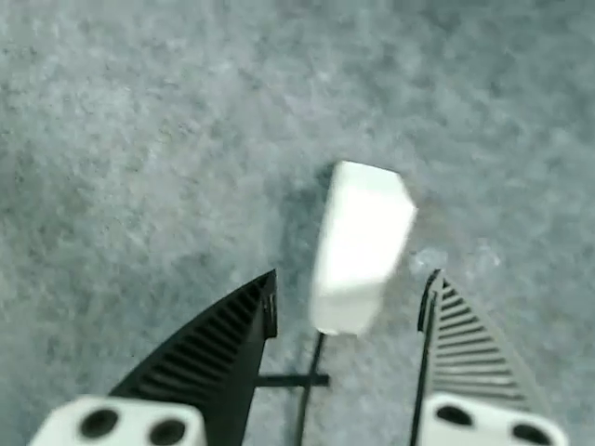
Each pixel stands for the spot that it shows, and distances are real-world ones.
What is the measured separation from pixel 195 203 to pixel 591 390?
165mm

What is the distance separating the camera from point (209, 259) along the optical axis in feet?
0.519

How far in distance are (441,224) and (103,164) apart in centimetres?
12.1

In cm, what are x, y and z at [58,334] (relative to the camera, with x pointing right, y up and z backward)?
(-10.1, -4.7, -17.8)

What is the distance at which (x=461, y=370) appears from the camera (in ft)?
0.279

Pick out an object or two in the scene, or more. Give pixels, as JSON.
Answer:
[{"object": "boxy white socket", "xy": [362, 243]}]

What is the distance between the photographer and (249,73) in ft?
0.443

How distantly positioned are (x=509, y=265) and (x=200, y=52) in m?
0.126

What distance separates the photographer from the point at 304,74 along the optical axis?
0.133 m

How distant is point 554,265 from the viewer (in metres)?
0.144

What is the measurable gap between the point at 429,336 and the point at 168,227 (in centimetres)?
10.1

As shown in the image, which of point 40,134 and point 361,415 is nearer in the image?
point 40,134

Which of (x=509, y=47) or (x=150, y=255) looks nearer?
(x=509, y=47)

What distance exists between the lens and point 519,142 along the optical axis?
13.3 cm

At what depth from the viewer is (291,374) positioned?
0.562 ft

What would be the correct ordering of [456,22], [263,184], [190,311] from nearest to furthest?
[456,22] < [263,184] < [190,311]

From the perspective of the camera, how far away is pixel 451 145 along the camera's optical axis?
0.443 feet

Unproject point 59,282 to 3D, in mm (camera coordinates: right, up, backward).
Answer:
(-95, -24, -169)
